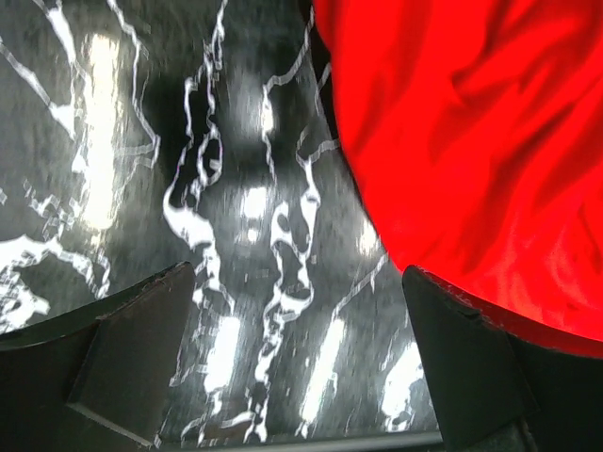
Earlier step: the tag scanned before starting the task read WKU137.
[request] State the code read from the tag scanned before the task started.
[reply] WKU137
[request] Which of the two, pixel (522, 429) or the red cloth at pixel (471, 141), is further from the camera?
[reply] The red cloth at pixel (471, 141) is deeper.
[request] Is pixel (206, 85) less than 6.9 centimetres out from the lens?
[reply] no
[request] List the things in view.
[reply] Red cloth, black marble-patterned surface, two dark gripper fingers
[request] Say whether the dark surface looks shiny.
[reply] Yes, it looks shiny
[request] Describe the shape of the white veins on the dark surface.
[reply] Thin, jagged, branching lines
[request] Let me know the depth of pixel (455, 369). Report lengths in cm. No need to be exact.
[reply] It's roughly 10 centimetres from the lens.
